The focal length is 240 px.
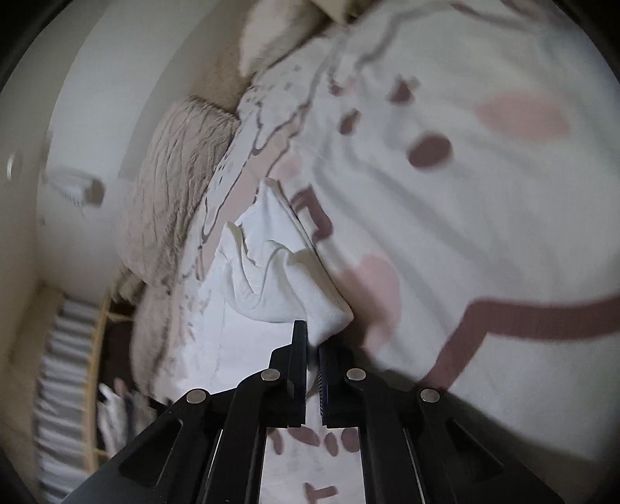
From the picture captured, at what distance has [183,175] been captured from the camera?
0.620 m

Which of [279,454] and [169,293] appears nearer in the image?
[279,454]

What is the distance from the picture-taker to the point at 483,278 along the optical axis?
0.063 meters

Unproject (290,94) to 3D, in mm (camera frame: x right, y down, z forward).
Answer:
(-32, -235, 270)

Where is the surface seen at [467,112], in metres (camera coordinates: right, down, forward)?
(0.066, -0.065, 0.071)

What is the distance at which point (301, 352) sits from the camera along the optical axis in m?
0.097

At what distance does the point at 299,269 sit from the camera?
132 mm

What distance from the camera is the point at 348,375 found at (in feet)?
0.254

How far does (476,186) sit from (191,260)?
50.5 centimetres

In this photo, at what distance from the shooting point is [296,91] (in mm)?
255

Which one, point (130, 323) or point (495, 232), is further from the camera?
point (130, 323)

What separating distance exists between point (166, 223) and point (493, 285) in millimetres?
820

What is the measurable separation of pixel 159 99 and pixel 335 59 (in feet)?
3.403

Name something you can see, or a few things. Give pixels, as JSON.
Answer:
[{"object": "shirt", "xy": [271, 279]}]

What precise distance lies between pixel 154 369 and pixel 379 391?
2.750 ft

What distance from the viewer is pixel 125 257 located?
725mm

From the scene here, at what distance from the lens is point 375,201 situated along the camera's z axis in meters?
0.110

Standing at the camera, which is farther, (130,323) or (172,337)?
(130,323)
